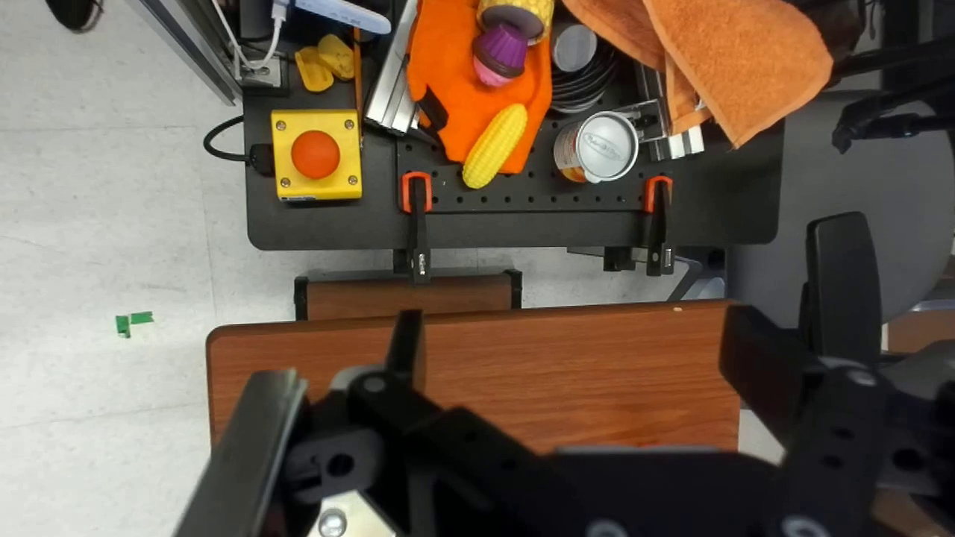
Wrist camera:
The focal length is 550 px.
- To pick up the can seen at [597, 145], how wide is it across?
(A) 4.0cm (B) 12.4cm (C) 5.8cm (D) 8.5cm
- (D)
- Distance, the can seen at [597, 145] to the black cart seen at [523, 232]?
(A) 19.2cm (B) 12.0cm (C) 30.8cm
- (B)
